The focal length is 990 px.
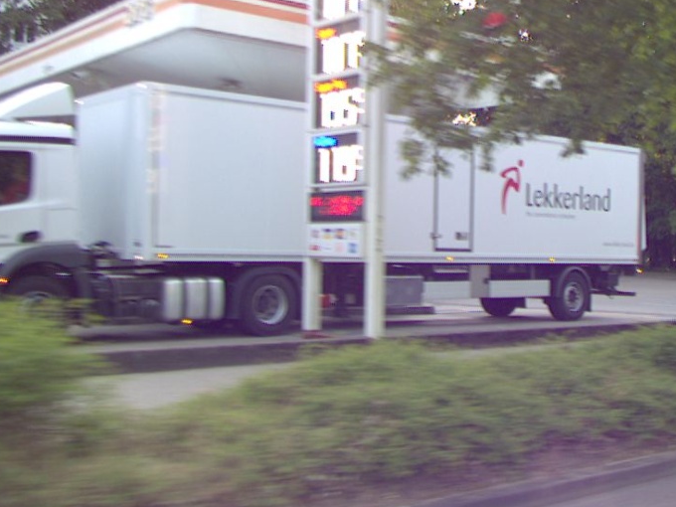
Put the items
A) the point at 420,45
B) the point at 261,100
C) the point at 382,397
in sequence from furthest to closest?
the point at 261,100
the point at 420,45
the point at 382,397

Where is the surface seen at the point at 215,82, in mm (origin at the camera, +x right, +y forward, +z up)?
(-2180, 18220, 2994)

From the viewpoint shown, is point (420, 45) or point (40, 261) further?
point (40, 261)

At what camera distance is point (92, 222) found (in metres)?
16.3

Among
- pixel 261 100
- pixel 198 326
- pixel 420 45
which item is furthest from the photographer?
pixel 198 326

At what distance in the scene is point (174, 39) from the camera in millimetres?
15976

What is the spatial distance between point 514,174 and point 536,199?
2.59 ft

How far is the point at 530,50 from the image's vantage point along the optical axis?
385 inches

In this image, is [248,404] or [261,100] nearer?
[248,404]

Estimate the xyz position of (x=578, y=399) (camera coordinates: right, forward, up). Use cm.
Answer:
(182, 732, -106)

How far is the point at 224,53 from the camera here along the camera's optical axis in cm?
1628

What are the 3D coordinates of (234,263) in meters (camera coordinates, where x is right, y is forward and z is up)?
(-1.79, 17.69, -0.18)

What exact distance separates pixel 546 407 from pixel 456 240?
37.6 feet

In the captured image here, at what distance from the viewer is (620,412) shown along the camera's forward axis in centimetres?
738

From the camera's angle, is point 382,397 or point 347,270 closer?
point 382,397

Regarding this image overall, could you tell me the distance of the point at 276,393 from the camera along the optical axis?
283 inches

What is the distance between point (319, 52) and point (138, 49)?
4.20 m

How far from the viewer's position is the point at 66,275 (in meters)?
14.9

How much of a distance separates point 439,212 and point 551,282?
3.46 meters

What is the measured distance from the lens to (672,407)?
7.62m

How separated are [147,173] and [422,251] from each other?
5.45 metres

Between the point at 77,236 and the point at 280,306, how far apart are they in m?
3.58

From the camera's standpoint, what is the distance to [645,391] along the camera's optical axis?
24.9 feet
